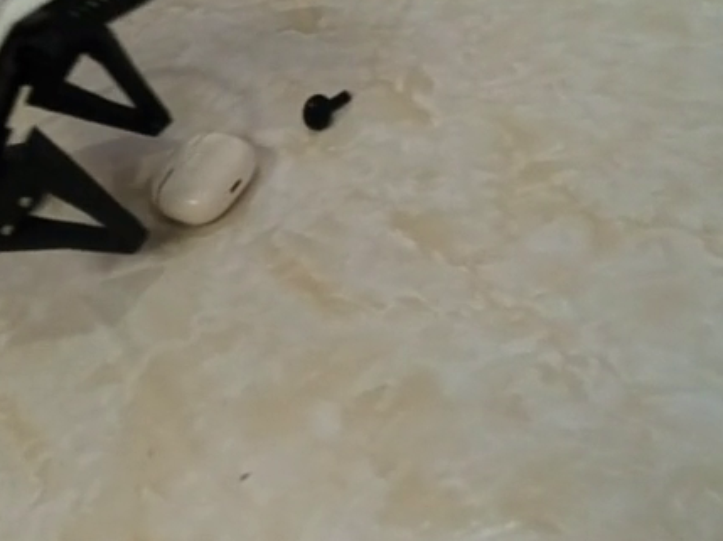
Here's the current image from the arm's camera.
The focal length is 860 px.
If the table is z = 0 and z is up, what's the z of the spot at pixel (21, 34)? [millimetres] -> 120 millimetres.
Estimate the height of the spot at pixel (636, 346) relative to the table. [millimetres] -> 0 millimetres.
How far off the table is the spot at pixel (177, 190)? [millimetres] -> 22 millimetres.
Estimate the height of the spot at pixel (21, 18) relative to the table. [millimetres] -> 130 millimetres.
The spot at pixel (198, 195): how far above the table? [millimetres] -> 20 millimetres.
